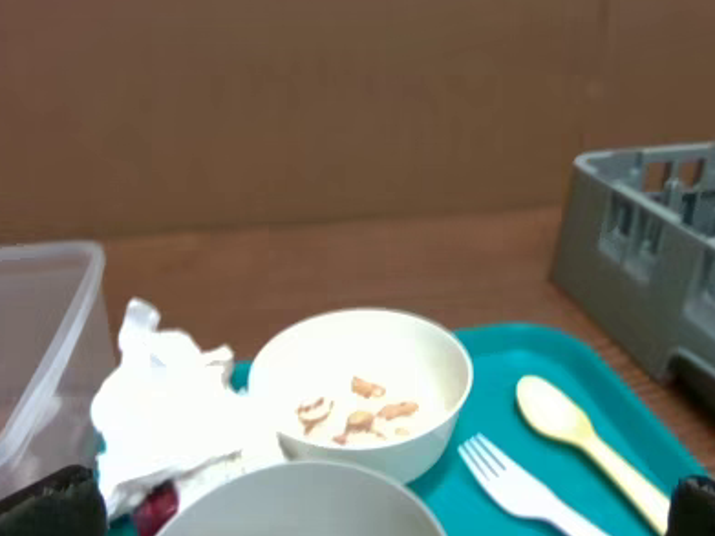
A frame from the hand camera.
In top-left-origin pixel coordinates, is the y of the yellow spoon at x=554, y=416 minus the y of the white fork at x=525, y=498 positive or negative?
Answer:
negative
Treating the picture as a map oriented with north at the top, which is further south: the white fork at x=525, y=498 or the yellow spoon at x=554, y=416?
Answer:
the white fork
